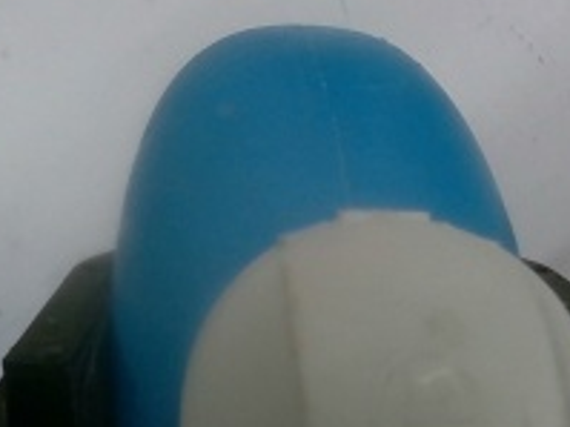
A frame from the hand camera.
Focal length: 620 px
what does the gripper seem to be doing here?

gripping or lining up on a bottle

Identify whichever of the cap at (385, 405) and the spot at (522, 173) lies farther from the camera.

The spot at (522, 173).

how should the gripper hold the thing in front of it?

hold it by its rounded sides with a gentle, even squeeze so it doesn't slip or get crushed.

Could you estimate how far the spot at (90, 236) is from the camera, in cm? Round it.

42 centimeters.

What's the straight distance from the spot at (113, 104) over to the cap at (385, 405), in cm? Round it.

41 centimeters.

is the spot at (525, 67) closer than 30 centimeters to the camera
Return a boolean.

False

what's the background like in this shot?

it's a plain, pale whitish surface with a few faint marks.

